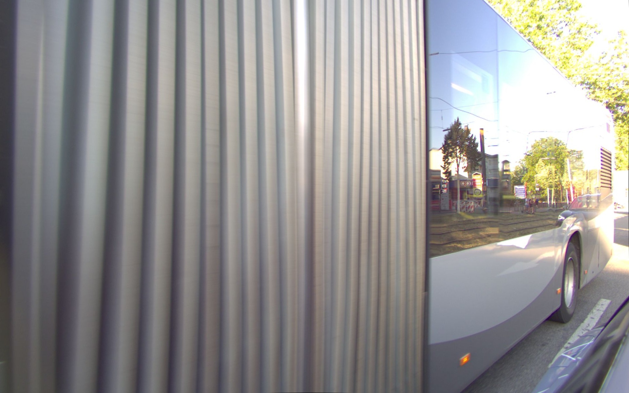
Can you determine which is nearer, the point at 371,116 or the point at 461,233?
the point at 371,116

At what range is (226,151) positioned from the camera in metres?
1.06

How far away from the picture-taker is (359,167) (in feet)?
5.08

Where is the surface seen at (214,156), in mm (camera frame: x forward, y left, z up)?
(1105, 325, 118)

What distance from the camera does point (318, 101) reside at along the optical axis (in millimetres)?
1345

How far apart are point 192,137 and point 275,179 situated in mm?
314

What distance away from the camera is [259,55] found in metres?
1.12

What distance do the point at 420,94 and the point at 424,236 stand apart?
11.7ft

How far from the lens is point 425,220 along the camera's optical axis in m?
3.01

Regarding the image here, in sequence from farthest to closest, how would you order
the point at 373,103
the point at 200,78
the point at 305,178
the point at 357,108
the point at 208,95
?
the point at 373,103 → the point at 357,108 → the point at 305,178 → the point at 208,95 → the point at 200,78

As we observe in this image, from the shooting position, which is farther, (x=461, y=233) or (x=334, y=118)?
(x=461, y=233)

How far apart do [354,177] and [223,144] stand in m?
0.65

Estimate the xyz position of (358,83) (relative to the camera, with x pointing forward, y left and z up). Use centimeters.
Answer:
(150, -22, 49)

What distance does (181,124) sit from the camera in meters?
1.05

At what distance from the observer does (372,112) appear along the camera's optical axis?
1.50 metres

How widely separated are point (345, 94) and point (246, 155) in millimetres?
613

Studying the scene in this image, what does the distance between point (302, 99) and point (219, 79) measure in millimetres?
349

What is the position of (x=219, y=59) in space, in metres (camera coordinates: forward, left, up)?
(1.03, 0.29, 0.40)

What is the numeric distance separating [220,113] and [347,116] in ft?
2.02

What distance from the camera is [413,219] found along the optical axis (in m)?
3.25

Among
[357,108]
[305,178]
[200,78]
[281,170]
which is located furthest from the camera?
[357,108]

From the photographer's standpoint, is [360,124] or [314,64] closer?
[314,64]

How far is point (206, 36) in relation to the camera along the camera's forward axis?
3.35 ft
